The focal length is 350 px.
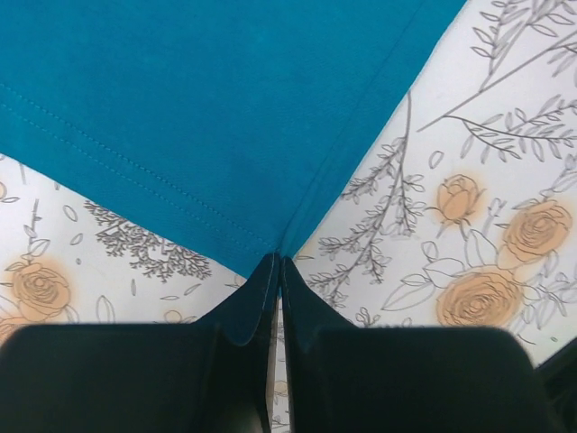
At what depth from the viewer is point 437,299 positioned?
6.41 inches

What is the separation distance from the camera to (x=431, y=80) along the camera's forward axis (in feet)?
0.404

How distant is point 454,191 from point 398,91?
4.7 cm

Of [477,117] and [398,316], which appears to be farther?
[398,316]

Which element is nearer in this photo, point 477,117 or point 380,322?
point 477,117

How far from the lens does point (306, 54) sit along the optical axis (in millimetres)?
119

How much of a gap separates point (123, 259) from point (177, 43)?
9.1 centimetres

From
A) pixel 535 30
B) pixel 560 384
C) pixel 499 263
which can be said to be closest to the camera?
pixel 535 30

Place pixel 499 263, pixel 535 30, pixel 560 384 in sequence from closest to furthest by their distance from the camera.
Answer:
1. pixel 535 30
2. pixel 499 263
3. pixel 560 384

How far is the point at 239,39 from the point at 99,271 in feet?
0.376

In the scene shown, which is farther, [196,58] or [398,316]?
[398,316]

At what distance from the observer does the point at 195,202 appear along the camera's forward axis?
142mm

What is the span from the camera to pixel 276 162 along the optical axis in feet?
0.443

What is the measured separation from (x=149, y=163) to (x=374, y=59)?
0.090 m

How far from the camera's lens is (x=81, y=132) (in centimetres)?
13.0

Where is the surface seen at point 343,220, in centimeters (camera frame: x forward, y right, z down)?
(14.6, 2.5, 0.0)

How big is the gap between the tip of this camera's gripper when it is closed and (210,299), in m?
0.039

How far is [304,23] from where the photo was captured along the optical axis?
11.5 cm

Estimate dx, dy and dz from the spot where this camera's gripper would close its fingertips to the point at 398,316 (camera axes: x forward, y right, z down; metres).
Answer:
(0.018, 0.057, 0.028)

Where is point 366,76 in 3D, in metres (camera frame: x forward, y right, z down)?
(0.122, 0.029, -0.050)

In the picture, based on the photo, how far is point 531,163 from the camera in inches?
5.33

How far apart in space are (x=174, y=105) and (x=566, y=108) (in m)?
0.142

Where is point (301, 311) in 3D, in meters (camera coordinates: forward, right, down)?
(0.086, 0.005, 0.022)

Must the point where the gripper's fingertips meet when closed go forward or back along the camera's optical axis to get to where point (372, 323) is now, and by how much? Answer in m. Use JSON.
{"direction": "forward", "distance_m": 0.020}

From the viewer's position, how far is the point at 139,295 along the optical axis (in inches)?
6.41

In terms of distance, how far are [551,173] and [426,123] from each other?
0.056 meters

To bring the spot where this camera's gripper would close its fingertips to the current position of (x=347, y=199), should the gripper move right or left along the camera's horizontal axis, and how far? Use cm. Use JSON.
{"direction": "right", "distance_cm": 2.8}
